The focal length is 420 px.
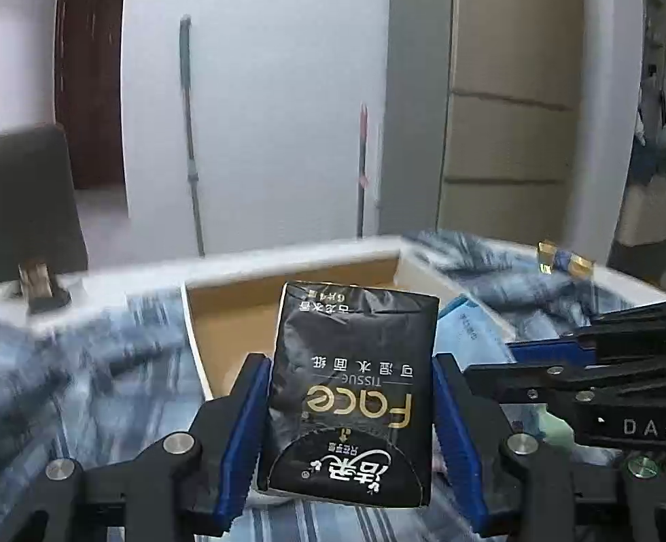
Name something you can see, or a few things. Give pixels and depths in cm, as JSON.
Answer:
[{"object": "chair", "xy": [11, 205], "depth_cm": 79.8}, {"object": "cardboard tray", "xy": [228, 321], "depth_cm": 39.0}]

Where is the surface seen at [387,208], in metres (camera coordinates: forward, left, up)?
(1.550, -0.205, 0.234)

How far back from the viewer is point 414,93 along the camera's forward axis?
1.23 m

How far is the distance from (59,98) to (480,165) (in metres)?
3.81

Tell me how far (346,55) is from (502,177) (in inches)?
27.69

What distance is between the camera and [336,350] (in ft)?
0.39

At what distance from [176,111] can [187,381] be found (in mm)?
1216

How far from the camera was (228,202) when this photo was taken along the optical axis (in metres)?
1.46

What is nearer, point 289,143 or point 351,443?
point 351,443

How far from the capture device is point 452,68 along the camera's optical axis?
3.259 ft

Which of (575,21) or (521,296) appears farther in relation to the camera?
(575,21)

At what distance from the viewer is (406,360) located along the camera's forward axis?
11.6 centimetres

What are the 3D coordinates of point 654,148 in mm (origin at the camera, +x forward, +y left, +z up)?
(1399, -1435, 536)

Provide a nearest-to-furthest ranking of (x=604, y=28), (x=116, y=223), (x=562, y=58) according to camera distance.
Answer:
(x=562, y=58) → (x=604, y=28) → (x=116, y=223)

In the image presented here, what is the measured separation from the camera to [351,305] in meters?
0.12

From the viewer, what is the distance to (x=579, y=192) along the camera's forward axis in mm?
1457

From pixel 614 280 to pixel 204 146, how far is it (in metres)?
1.28

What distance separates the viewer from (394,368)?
0.377 feet
